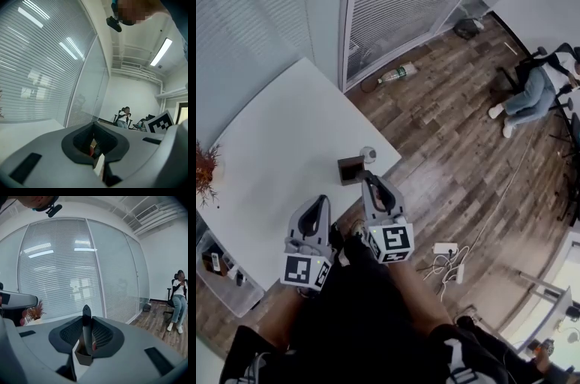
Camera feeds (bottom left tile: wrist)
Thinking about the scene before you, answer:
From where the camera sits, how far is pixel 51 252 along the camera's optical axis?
477 mm

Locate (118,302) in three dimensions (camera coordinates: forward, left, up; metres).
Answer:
(0.910, -0.413, -0.216)

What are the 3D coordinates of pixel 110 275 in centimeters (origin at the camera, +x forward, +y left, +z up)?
(81.8, -24.5, 22.5)

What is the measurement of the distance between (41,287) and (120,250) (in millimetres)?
1455

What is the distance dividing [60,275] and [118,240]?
1.34 meters

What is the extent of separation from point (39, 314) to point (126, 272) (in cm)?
141.5

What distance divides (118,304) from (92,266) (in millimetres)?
754

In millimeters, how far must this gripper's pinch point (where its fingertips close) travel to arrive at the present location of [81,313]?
624

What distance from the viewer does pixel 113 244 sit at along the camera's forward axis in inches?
34.02

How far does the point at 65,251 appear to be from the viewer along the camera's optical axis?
550 mm

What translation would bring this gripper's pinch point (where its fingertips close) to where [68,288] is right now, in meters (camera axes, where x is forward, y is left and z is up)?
(0.487, 0.274, 0.074)

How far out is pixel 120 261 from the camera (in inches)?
36.38

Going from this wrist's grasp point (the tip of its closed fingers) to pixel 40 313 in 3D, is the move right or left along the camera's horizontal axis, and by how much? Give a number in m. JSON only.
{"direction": "left", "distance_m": 0.479}

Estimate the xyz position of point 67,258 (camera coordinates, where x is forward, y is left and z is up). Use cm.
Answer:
(56.7, 31.9, 37.6)

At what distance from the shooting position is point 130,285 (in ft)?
3.45

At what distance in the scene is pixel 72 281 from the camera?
23.94 inches

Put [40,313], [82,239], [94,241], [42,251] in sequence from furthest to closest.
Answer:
1. [94,241]
2. [82,239]
3. [42,251]
4. [40,313]

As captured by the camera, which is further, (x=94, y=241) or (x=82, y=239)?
(x=94, y=241)

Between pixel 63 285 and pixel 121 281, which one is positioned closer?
pixel 63 285

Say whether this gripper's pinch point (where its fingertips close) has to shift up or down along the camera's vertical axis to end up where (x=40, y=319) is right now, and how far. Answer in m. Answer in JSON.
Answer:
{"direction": "down", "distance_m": 0.306}

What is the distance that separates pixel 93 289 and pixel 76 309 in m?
0.33

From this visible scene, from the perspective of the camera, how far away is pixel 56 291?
0.54m

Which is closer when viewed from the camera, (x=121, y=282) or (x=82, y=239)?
(x=82, y=239)

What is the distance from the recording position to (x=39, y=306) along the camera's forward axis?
0.38m

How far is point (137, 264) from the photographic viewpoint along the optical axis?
3.992 feet

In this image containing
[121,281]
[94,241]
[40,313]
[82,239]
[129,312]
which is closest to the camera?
[40,313]

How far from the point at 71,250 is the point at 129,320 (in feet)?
5.82
